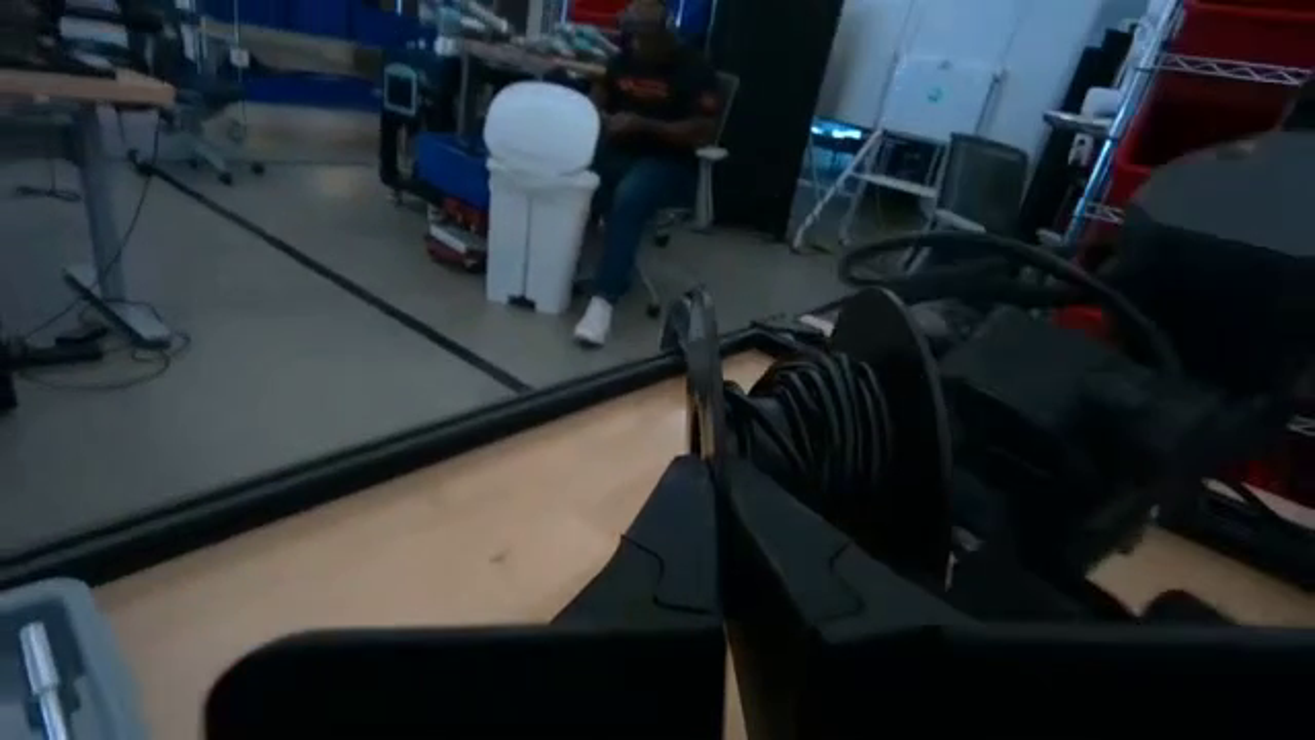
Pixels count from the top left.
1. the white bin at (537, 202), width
1.3 feet
